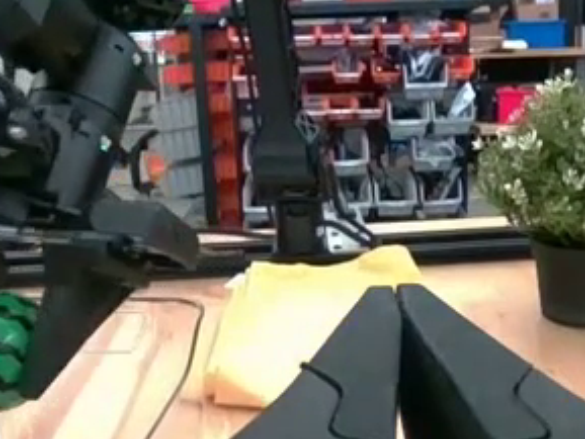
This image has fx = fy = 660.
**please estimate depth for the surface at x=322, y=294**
2.1 ft

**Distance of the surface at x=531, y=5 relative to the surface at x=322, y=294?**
10.9 ft

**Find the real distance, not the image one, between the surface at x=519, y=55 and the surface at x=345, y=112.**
5.4 ft

